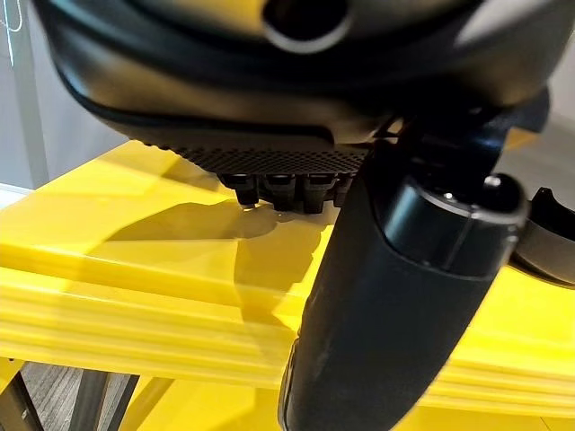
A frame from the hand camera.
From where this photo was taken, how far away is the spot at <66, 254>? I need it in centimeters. 10.9 centimeters
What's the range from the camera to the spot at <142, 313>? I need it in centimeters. 10.8 centimeters
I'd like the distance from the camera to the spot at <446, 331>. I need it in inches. 2.6 inches
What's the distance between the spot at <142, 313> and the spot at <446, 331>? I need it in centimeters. 10.8 centimeters
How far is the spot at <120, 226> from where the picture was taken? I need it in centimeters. 12.2 centimeters
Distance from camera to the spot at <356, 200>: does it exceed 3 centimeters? Yes
